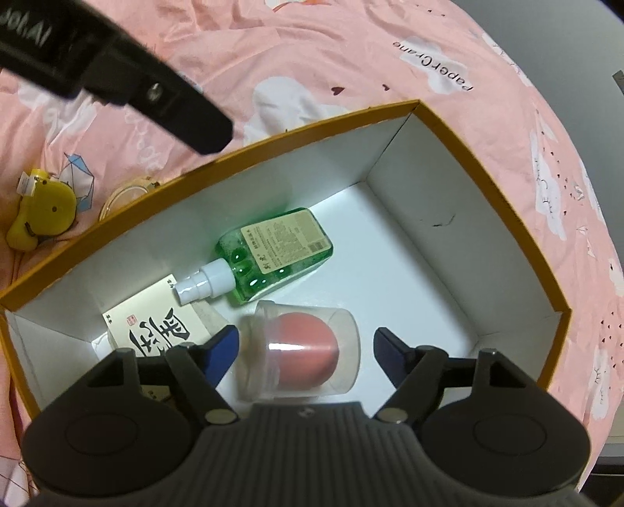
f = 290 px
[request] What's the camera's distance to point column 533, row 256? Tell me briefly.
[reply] It's roughly 17.3 cm from the lens.
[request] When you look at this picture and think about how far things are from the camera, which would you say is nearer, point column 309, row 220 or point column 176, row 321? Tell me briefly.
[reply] Point column 176, row 321, by the look of it.
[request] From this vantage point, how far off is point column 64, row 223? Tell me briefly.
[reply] The depth is 19.6 cm.
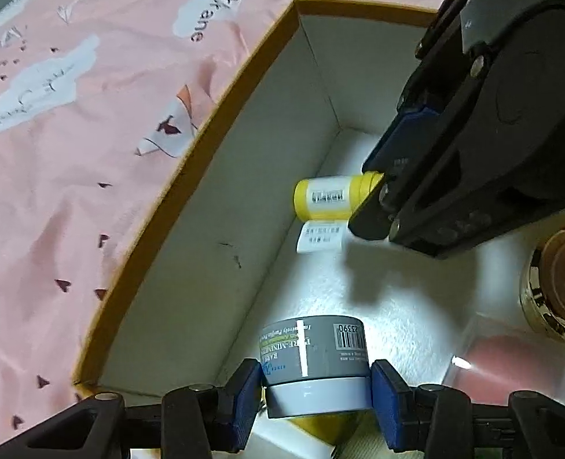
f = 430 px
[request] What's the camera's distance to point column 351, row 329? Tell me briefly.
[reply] It's roughly 13.8 cm from the lens.
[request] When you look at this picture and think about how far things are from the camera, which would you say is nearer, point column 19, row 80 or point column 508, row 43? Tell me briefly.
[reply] Point column 508, row 43, by the look of it.
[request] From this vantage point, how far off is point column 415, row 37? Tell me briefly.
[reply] The depth is 19.3 cm.
